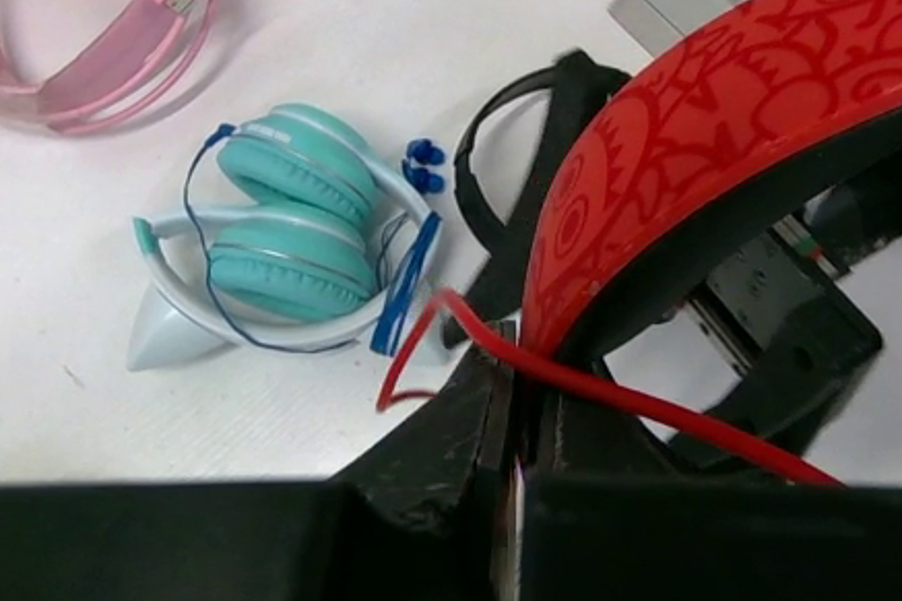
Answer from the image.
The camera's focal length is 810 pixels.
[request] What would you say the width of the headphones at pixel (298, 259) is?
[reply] 16.0 centimeters
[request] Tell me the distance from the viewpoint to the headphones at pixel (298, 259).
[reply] 42.3 centimeters
